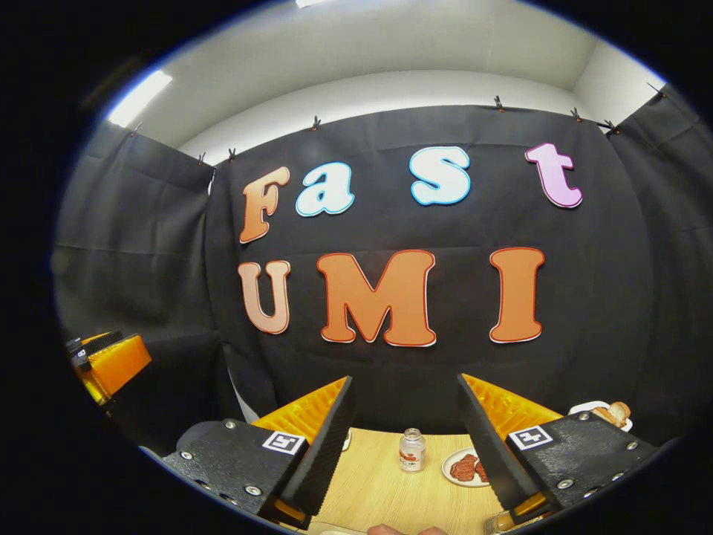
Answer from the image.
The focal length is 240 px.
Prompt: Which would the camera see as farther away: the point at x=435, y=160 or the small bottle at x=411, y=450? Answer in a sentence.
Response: Of the pair the point at x=435, y=160 and the small bottle at x=411, y=450, the one farther out is the point at x=435, y=160.

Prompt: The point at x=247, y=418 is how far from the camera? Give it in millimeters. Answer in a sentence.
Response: The point at x=247, y=418 has a depth from the camera of 910 mm.

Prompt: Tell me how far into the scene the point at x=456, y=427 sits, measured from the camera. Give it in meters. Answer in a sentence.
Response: The depth of the point at x=456, y=427 is 0.564 m.

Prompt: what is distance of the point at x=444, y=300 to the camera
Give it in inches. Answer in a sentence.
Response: From the viewpoint of this photo, the point at x=444, y=300 is 24.4 in away.

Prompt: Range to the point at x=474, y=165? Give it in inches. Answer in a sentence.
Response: The z-distance from the camera to the point at x=474, y=165 is 24.0 in.

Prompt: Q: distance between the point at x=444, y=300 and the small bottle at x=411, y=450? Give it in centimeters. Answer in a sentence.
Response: distance from the point at x=444, y=300 to the small bottle at x=411, y=450 is roughly 46.6 cm

